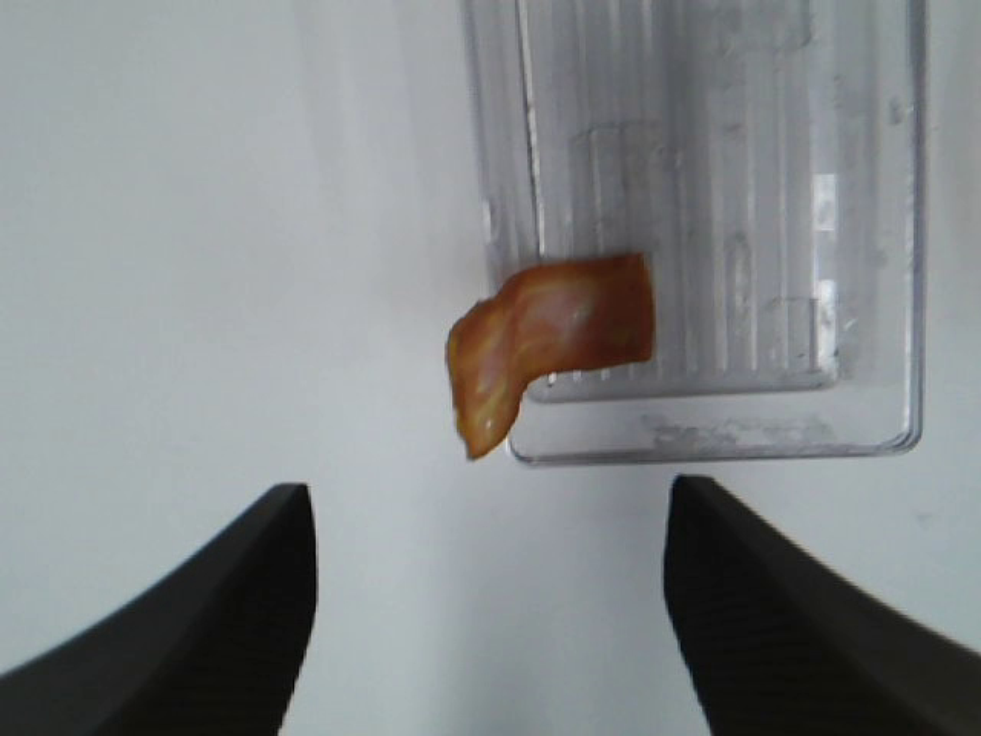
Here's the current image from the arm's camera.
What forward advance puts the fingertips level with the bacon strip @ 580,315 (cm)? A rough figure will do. Close to 17 centimeters.
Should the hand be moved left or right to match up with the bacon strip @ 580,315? Right, I think.
